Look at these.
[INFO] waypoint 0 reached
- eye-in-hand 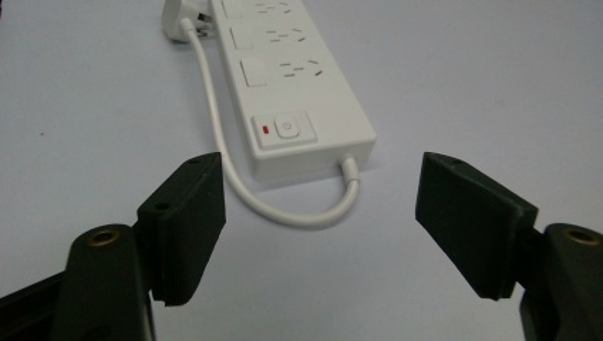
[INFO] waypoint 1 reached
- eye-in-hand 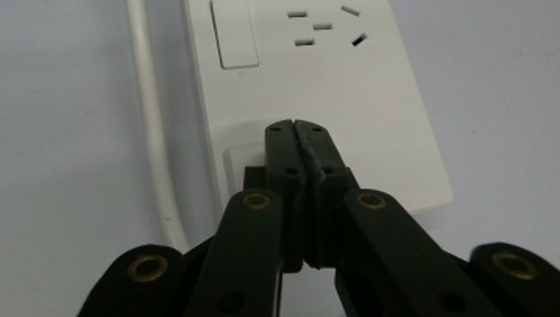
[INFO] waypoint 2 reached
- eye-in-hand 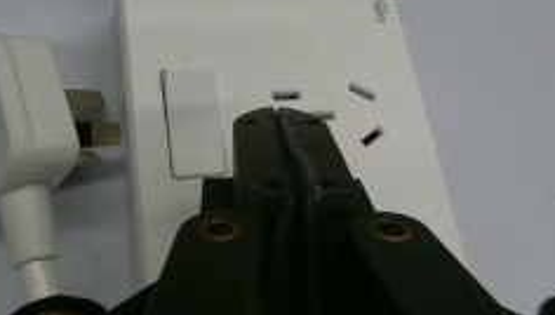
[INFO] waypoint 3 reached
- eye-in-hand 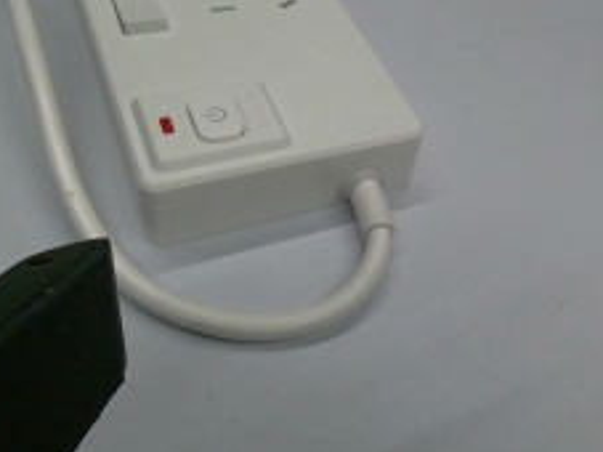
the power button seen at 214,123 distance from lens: 6.5in
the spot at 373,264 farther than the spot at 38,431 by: 3.5in
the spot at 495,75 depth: 9.3in
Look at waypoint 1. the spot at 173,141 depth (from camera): 5.2in
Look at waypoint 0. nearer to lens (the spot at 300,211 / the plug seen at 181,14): the spot at 300,211
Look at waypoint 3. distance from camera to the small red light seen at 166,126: 6.5in
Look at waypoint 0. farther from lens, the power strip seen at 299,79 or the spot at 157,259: the power strip seen at 299,79
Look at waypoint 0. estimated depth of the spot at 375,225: 7.8in
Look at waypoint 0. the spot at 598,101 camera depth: 12.3in
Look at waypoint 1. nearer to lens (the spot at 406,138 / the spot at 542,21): the spot at 406,138
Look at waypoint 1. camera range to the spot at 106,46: 5.4in
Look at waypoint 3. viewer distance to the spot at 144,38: 7.4in
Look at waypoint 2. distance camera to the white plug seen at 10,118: 4.1in
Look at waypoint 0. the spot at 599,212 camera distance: 9.1in
